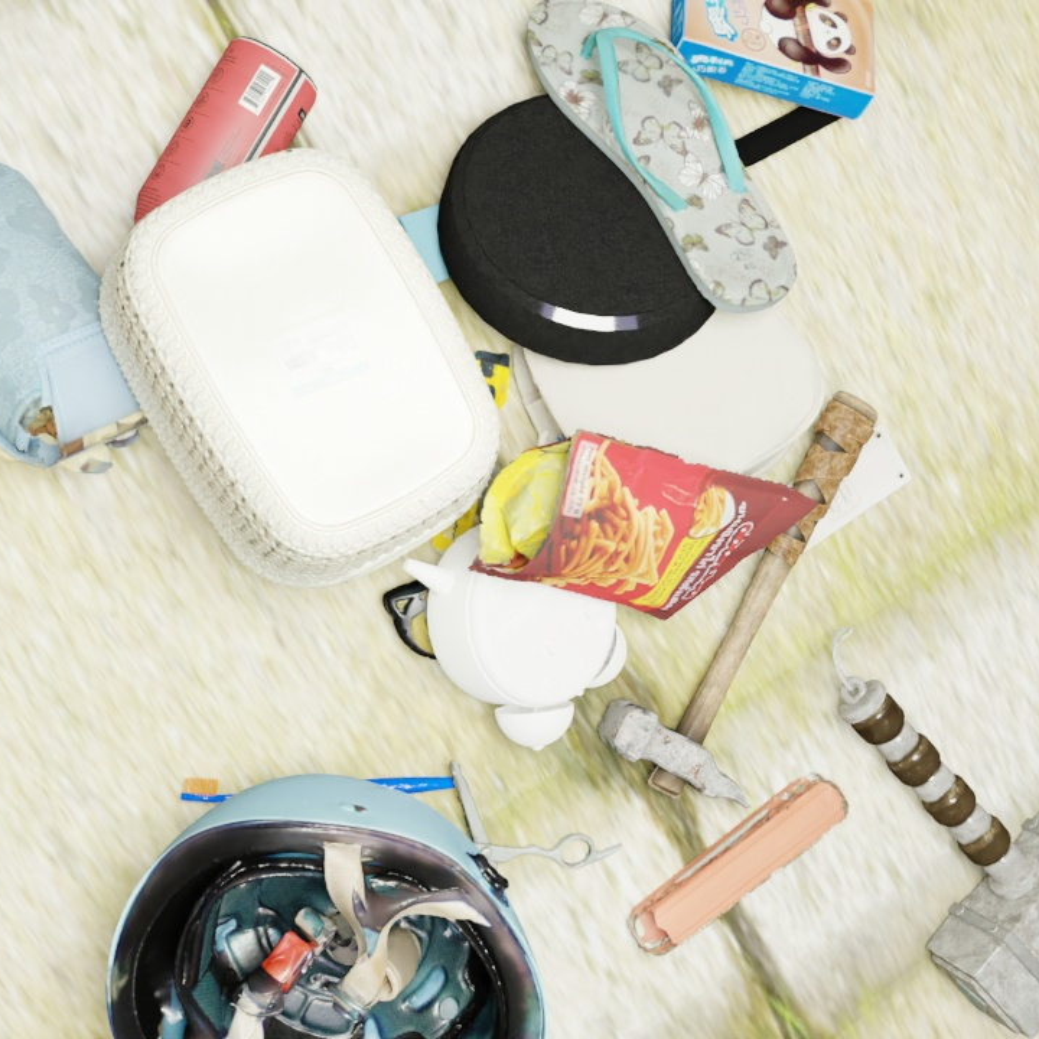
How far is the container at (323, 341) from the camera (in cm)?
75.0
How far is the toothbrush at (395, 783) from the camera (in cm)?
88.9
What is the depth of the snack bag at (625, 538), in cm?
84.1
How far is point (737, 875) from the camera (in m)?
0.936
